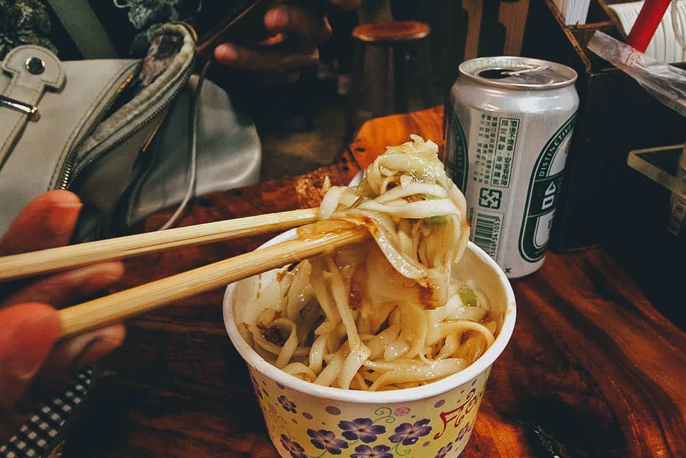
range to pixel x=11, y=269: 196 mm
direct distance the handbag zipper near x=131, y=133–the aluminum beer can near x=511, y=151: 243 mm
pixel x=231, y=178 vs the wooden chopsticks near x=199, y=281 depth delta: 278 mm
range the wooden chopsticks near x=199, y=281 to the green label on can near x=542, y=193: 212 mm
the handbag zipper near x=131, y=133 vs the green label on can near x=542, y=193 closest: The green label on can
nearer of pixel x=110, y=119 and the aluminum beer can near x=511, y=151: The aluminum beer can near x=511, y=151
